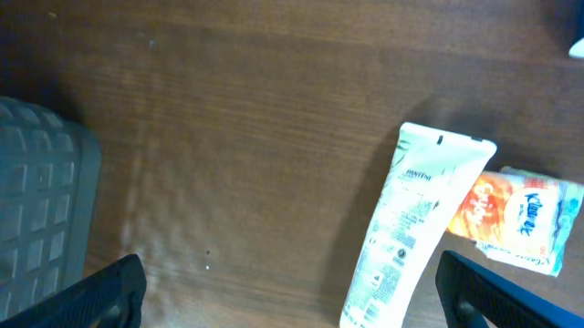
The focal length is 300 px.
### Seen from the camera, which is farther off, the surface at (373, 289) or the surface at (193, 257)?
The surface at (193, 257).

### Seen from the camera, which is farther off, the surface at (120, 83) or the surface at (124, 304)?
The surface at (120, 83).

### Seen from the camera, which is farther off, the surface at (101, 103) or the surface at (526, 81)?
The surface at (101, 103).

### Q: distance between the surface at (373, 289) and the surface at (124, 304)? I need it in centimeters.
20.1 cm.

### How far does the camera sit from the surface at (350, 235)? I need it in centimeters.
28.3 cm.

